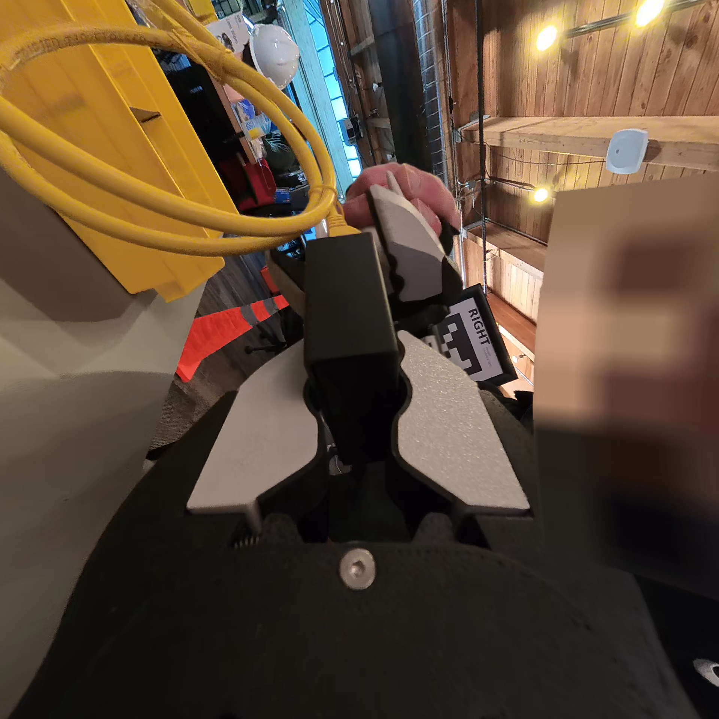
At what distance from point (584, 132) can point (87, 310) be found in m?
3.344

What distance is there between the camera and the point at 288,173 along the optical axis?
8.781ft

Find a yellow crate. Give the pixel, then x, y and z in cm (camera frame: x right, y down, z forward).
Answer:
(117, 148), at (-18.5, -16.1, 23.0)

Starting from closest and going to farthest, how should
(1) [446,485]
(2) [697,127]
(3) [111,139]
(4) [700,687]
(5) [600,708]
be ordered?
(5) [600,708] → (1) [446,485] → (4) [700,687] → (3) [111,139] → (2) [697,127]

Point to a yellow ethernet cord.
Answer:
[218,218]

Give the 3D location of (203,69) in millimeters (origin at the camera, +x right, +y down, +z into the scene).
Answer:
(-678, -1259, 1311)

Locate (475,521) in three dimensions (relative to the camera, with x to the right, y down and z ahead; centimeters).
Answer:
(2.3, 3.2, 6.0)

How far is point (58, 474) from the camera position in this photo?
0.176 metres

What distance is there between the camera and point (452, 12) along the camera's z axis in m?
3.104

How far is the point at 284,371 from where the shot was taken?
101 millimetres

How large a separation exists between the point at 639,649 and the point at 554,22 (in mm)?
4103

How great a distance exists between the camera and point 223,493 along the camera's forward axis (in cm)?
6.4

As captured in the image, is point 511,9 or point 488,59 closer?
point 511,9

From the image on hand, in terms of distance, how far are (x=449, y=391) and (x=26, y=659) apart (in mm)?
219

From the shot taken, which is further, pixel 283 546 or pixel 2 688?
pixel 2 688

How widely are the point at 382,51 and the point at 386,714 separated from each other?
4.835m

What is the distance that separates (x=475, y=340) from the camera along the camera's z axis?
731mm

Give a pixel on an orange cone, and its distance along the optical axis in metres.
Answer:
[229, 330], 1.513 metres

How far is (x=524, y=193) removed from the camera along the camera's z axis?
138.85 inches

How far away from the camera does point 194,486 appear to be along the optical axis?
0.065 meters
